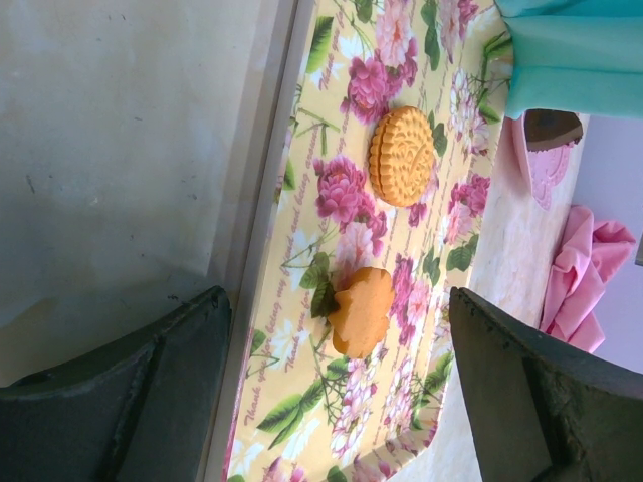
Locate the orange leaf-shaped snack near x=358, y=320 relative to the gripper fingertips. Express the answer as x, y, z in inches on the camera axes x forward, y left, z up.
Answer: [1.8, -0.4, -0.6]
